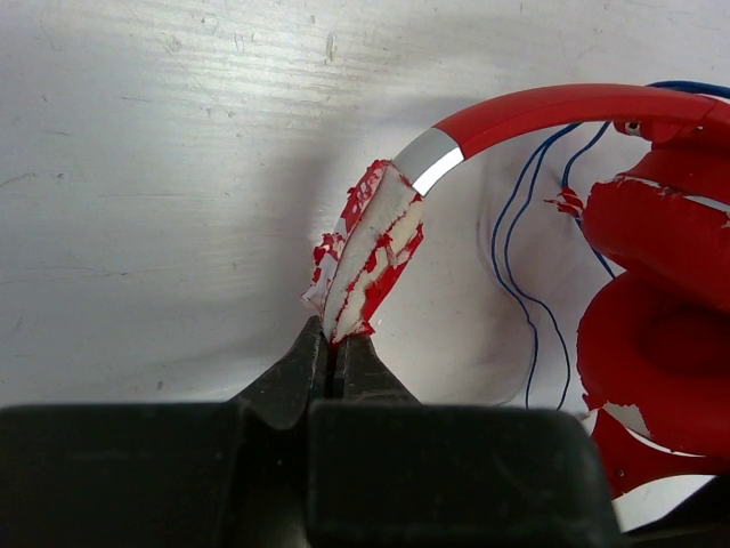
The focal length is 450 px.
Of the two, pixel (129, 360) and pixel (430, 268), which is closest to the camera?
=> pixel (129, 360)
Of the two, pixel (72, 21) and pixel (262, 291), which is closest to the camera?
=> pixel (72, 21)
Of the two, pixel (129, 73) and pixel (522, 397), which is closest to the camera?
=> pixel (129, 73)
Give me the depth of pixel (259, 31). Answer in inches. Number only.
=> 4.9
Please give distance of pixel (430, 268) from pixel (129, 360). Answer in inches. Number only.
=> 4.5
